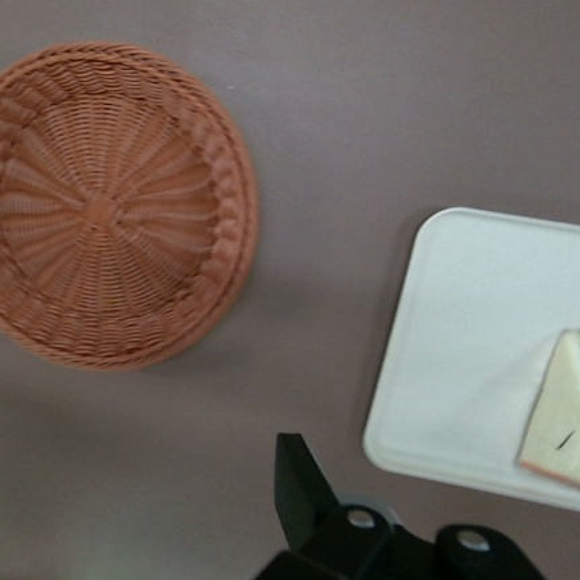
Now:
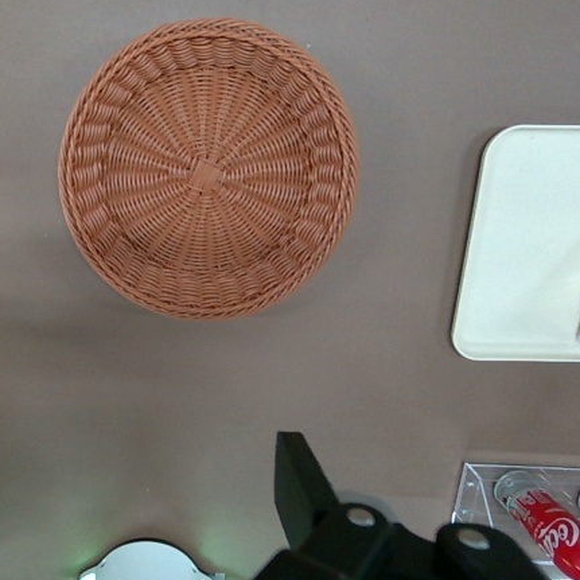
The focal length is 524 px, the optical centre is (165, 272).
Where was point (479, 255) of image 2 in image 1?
[405, 348]
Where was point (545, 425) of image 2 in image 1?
hidden
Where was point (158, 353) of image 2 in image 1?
[39, 394]
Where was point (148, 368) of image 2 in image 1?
[28, 408]
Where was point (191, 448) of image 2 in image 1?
[64, 506]
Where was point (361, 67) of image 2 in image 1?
[286, 118]
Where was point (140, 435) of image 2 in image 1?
[12, 480]
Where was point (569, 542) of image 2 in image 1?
out of view
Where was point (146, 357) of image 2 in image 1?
[26, 396]
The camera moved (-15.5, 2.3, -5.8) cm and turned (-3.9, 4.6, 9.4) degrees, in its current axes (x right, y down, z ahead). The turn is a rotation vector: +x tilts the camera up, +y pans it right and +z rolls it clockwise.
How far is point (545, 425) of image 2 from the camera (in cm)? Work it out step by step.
Match in image 1: hidden, so can't triangulate
Depth ~ 63.8 cm
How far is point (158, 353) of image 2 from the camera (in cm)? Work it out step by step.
Match in image 1: (39, 394)
Lens distortion: small
Corrected for the turn = (39, 394) rotated by (3.9, -4.6, -9.4) degrees = (15, 382)
Parallax in x = 15 - 158 = -143 px
Pixels from centre = 15 - 165 = -150 px
Depth = (focal length * move right - pixels from centre * move ahead) / parallax = (524 * (-15.5) - (-150) * (-5.8)) / (-143) = (-8122 - 870) / (-143) = -8992 / (-143) = 62.9 cm
